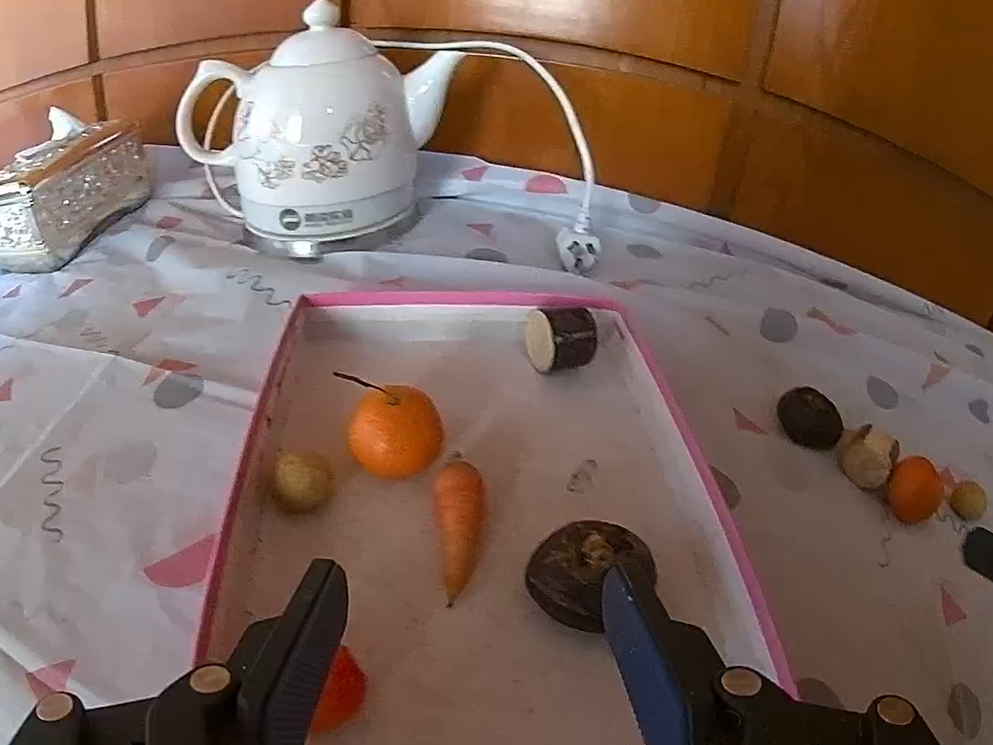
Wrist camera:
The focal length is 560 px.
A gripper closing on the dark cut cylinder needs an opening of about 4.0 cm.
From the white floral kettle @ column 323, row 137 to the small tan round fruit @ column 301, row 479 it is 25.6 cm.
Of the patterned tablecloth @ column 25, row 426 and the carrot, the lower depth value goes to the carrot.
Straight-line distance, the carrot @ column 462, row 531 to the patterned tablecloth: 26.3 cm.
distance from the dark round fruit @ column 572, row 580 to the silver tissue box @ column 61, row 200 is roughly 51.3 cm
